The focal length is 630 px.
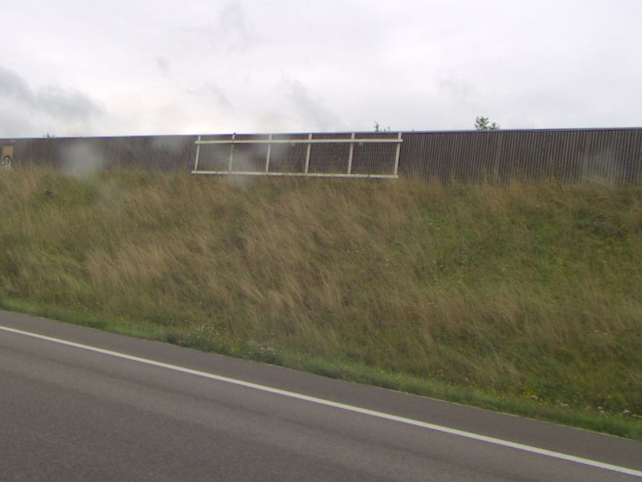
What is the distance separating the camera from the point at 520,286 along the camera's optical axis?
17776mm

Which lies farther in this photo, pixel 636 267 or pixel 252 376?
pixel 636 267

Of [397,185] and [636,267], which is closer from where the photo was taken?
[636,267]

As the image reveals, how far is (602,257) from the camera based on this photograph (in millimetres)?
18765

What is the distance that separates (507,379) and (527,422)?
4140 millimetres

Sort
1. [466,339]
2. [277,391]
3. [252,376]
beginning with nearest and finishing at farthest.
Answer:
[277,391], [252,376], [466,339]

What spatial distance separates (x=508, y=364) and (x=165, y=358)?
8131mm

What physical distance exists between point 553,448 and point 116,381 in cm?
591

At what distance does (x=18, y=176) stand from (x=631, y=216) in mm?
29715

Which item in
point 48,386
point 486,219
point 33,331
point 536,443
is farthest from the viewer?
point 486,219

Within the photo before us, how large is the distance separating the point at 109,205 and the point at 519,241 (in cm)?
1810

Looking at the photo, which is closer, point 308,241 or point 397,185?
point 308,241

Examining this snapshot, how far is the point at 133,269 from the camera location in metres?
22.1

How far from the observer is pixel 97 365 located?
963 cm

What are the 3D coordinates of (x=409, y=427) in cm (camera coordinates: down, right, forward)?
(240, 118, 843)

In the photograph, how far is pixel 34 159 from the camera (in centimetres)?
3682

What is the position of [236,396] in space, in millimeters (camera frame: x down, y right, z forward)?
(2091, -1179, 8634)

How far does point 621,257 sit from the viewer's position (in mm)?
18447

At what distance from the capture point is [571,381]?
14685mm

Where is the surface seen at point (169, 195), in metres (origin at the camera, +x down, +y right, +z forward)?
(-1.93, -6.75, 27.74)

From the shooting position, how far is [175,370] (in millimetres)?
10200

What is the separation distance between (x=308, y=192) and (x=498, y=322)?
11.2 meters

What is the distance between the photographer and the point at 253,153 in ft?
97.6
